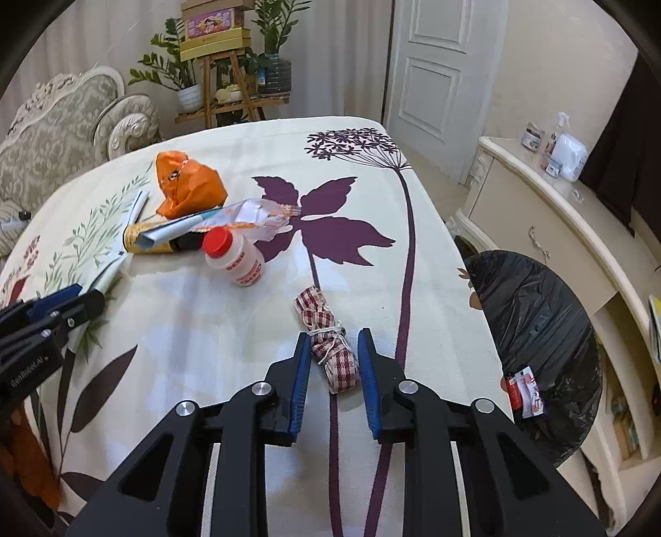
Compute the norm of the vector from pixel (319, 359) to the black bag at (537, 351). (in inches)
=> 12.7 inches
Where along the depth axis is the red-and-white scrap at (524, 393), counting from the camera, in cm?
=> 23.8 centimetres
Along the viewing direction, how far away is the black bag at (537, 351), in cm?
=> 25.3 centimetres
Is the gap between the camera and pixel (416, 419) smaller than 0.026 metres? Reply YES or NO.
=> NO
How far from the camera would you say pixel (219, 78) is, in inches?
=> 33.1 inches
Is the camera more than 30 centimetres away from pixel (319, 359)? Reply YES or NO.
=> NO
